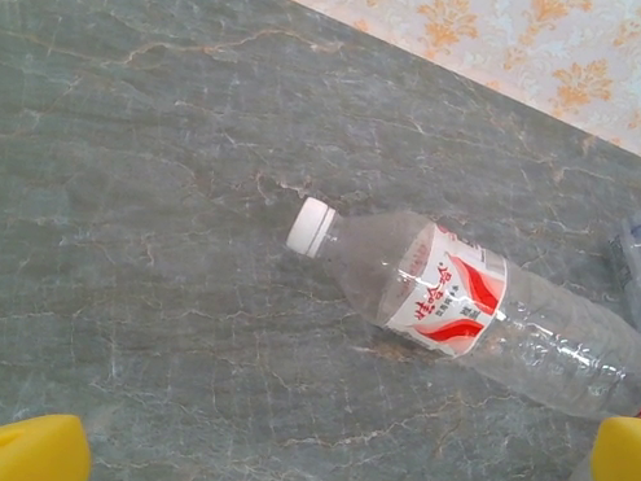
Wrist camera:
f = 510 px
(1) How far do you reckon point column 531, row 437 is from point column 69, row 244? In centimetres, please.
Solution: About 29.2 centimeters apart.
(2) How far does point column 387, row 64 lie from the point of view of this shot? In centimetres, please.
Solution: Roughly 46.7 centimeters.
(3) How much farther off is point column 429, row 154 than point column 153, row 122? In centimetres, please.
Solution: It's 6.5 centimeters deeper.
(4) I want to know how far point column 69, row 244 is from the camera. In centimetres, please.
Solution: 28.5 centimeters or so.
